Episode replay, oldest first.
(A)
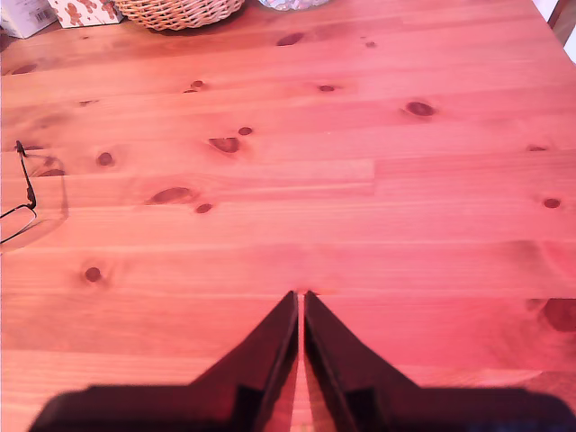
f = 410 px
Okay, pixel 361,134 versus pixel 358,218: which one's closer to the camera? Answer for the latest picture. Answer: Pixel 358,218
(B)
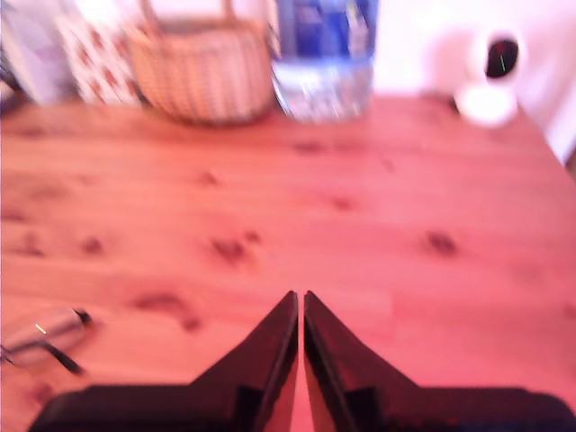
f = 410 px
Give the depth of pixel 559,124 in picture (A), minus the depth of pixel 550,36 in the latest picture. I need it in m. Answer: -0.233 metres
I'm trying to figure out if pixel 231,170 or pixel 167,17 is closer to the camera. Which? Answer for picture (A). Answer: Pixel 231,170
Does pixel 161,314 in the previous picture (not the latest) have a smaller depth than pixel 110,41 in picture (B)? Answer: Yes
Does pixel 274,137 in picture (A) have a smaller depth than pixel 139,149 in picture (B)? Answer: Yes
